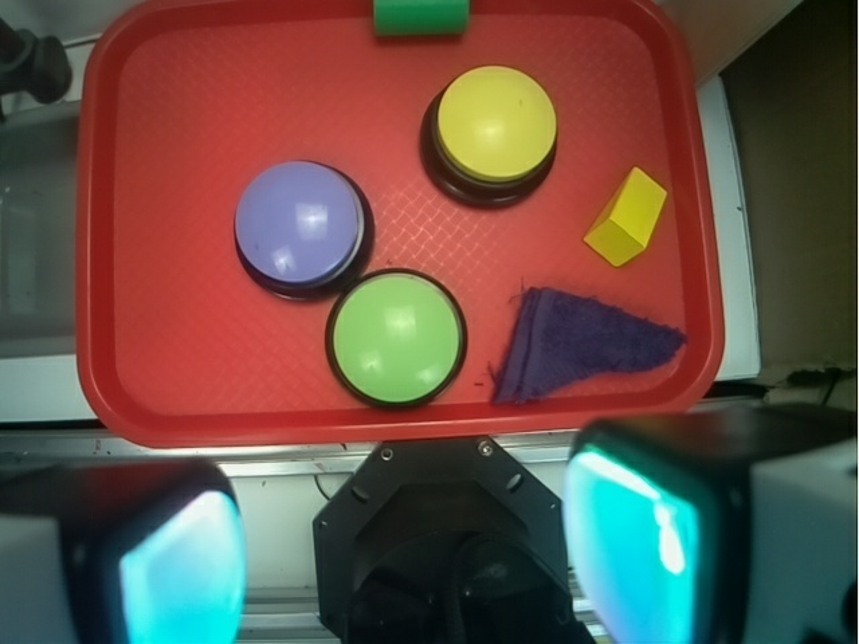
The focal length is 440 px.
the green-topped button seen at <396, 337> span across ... 7.7 cm
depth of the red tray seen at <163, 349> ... 27.7 cm
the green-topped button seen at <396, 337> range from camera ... 24.6 cm
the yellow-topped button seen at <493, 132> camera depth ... 25.1 cm
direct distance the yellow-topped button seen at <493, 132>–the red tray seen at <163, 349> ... 24.2 cm
